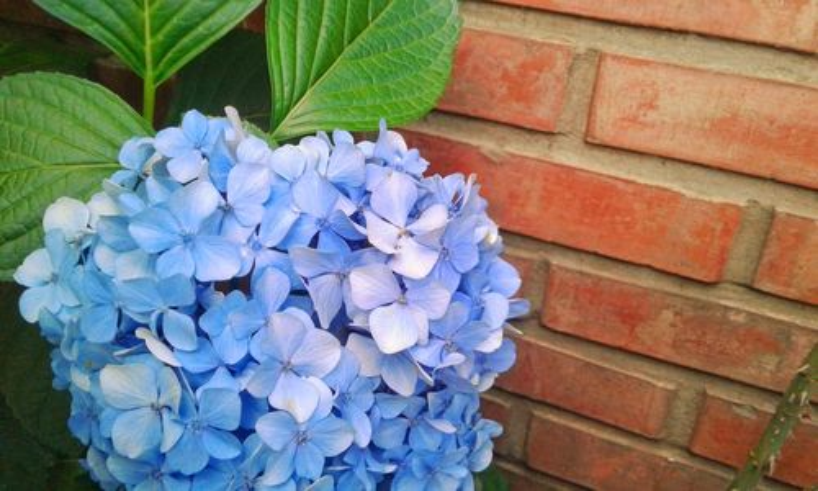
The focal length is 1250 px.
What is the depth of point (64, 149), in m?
0.55
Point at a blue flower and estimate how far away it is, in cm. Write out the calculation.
Position in the image: (187, 236)
Endpoints: (148, 208), (234, 274)
Apparent size = √((234 − 148)² + (274 − 208)²) = 108 px
Actual size ≈ 4.1 cm
Depth = focal length × actual size ÷ apparent size = 1250 × 4.1 ÷ 108 = 47.5 cm
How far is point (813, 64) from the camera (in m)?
0.57
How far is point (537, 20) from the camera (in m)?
0.61
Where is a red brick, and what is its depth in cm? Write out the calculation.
Position in the image: (596, 208)
Endpoints: (409, 139), (727, 251)
Apparent size = √((727 − 409)² + (251 − 139)²) = 337 px
Actual size ≈ 16.8 cm
Depth = focal length × actual size ÷ apparent size = 1250 × 16.8 ÷ 337 = 62.3 cm
